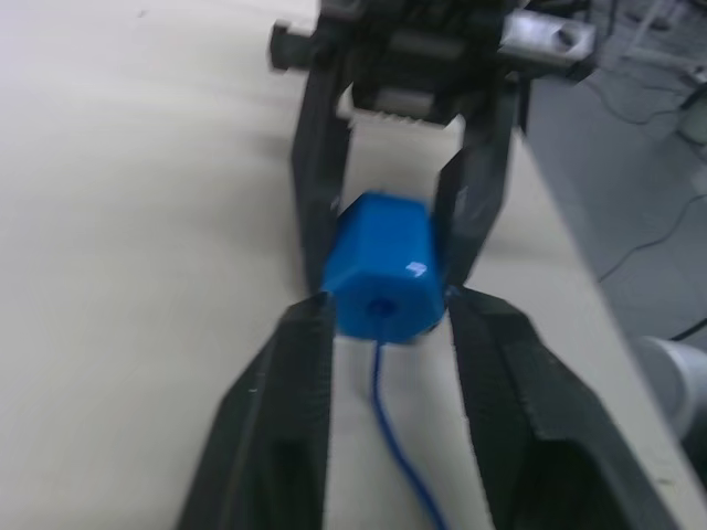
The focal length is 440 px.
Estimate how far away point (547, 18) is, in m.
0.114
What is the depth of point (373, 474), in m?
0.092
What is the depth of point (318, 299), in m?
0.086
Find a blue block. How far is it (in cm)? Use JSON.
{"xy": [381, 276], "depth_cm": 10.5}
